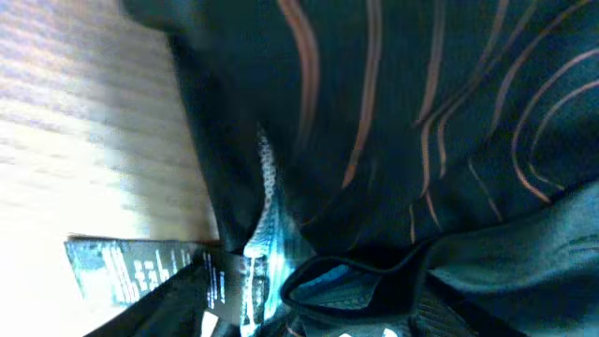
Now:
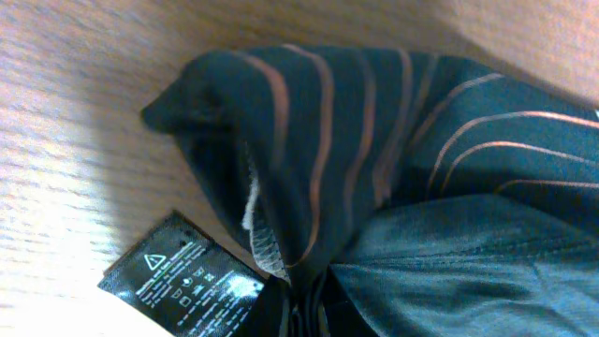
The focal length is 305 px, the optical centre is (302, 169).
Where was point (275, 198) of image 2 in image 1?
moved
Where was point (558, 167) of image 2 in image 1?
out of view
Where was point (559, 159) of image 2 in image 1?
out of view
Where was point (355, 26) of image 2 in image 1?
out of view
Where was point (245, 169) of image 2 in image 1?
moved
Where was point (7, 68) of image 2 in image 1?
out of view
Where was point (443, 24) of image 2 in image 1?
out of view
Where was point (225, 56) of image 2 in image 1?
out of view
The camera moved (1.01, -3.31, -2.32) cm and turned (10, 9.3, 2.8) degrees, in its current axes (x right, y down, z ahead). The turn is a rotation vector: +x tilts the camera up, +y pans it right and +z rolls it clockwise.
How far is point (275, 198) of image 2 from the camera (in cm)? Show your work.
In image 1: it moved, so can't triangulate
Estimated depth ≈ 8.9 cm
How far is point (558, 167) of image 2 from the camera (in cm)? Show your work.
In image 1: out of view, so can't triangulate
Estimated depth ≈ 11.2 cm
